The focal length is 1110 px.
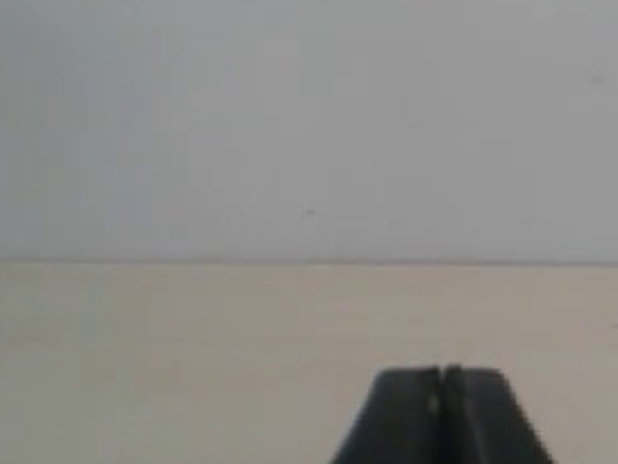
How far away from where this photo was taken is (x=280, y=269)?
27.78 inches

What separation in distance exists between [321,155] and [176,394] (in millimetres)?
177

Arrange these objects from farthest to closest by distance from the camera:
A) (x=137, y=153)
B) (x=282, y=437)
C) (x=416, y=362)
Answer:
1. (x=137, y=153)
2. (x=416, y=362)
3. (x=282, y=437)

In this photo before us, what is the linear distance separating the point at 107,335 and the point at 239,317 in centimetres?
7.1

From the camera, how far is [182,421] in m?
0.553

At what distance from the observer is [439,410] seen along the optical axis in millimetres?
104

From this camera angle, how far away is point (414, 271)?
0.698m

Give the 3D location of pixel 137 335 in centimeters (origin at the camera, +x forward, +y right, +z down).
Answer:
(63.4, -9.3, 5.6)

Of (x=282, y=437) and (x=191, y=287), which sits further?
(x=191, y=287)

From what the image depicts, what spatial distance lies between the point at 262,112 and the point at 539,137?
16.7 cm

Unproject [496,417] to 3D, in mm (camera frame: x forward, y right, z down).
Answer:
(104, 17, 17)

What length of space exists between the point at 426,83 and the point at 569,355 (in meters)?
0.179

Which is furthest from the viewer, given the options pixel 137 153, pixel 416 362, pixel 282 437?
pixel 137 153

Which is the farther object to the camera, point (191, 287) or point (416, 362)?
point (191, 287)

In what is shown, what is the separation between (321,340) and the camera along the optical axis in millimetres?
623

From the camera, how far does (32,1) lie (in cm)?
64.9

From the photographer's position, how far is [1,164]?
0.696 m

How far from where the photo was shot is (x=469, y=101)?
655 mm

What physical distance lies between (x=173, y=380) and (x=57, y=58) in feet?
0.674

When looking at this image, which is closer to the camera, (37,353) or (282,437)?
(282,437)

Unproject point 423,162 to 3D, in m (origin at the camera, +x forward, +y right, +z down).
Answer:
(0.674, 0.069, -0.042)

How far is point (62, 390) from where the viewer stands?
23.02 inches

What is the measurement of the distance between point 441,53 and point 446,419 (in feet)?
1.830
